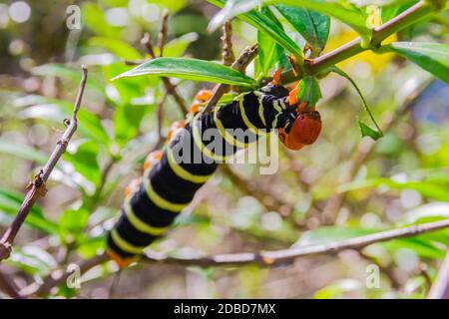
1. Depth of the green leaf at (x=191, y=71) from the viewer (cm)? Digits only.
40.7
